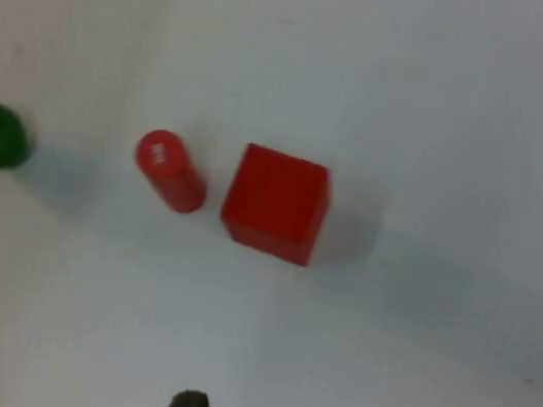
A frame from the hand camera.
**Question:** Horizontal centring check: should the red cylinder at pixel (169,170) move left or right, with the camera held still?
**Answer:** Right.

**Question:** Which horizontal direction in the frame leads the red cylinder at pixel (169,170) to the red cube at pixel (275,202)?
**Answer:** Right.

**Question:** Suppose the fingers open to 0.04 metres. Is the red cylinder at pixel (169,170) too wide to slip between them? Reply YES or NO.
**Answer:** NO.

